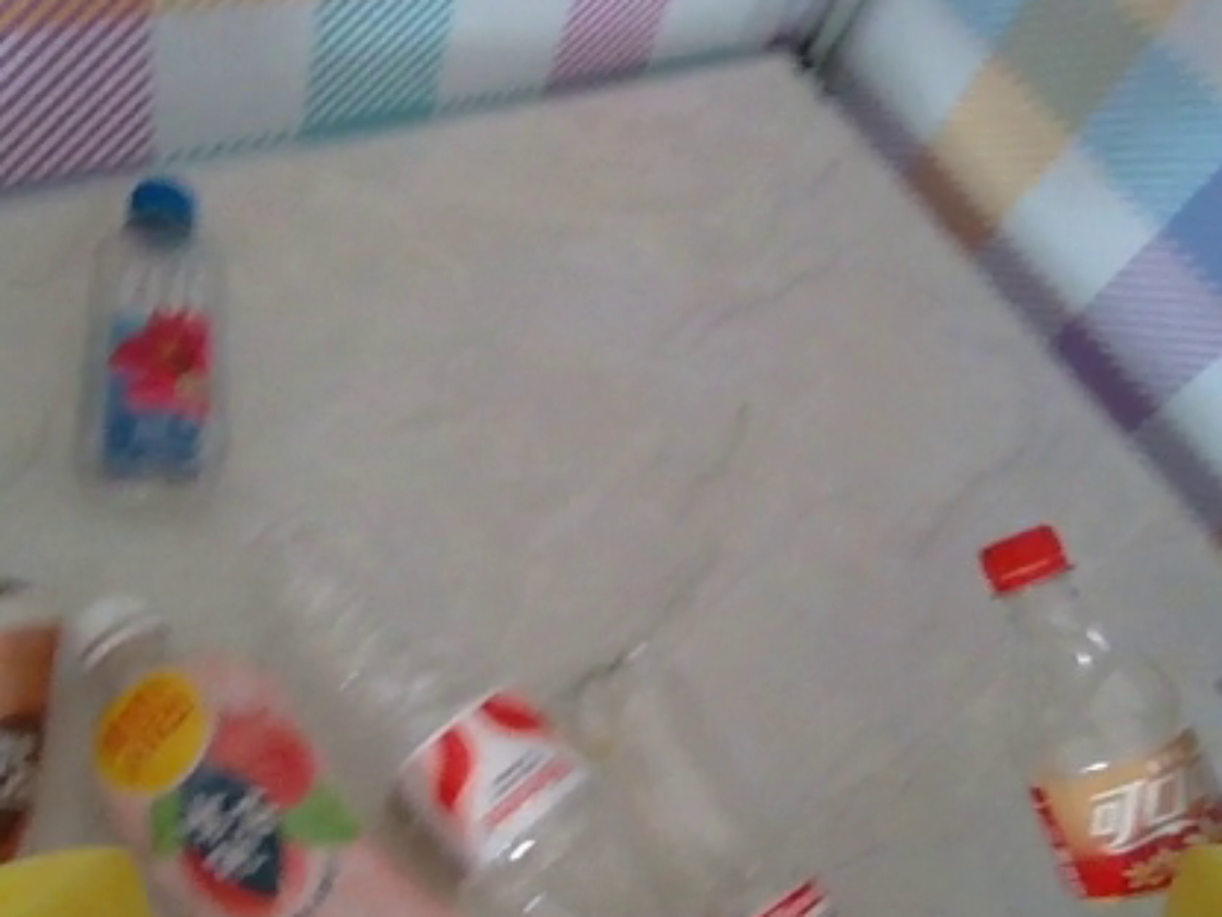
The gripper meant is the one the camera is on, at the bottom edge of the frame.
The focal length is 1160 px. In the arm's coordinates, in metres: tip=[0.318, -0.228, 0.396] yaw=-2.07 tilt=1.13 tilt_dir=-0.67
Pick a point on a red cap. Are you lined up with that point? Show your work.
Red cap: pixel (1026, 556)
Spot straight below the gripper: below the picture
Gap right in the picture ≈ 0.206 m
Gap up in the picture ≈ 0.191 m
Picture right, in the arm's axes = (cos(yaw), sin(yaw)) = (cos(-2.07), sin(-2.07)) = (-0.479, -0.878)
Picture up, in the arm's axes = (-sin(yaw), cos(yaw)) = (0.878, -0.479)
Move = gap right × picture right + gap up × picture up = 0.206 × (-0.479, -0.878) + 0.191 × (0.878, -0.479) = (0.069, -0.272) m
New position = tip + move = (0.318, -0.228) + (0.069, -0.272) = (0.387, -0.500) m
Distance to move = √(0.069² + (-0.272)²) = 0.281 m
Lined up (within 0.02 m)? 0.281 ≥ 0.02, so no
